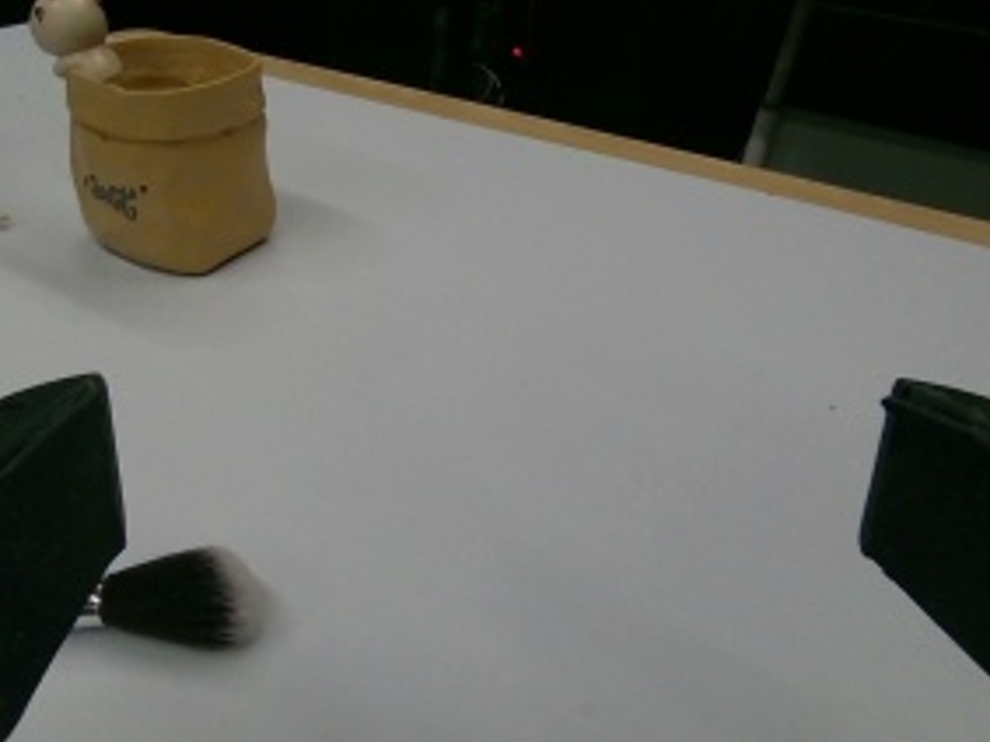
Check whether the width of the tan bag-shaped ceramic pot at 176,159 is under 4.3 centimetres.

No.

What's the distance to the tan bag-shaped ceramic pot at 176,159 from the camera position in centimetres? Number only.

28.5

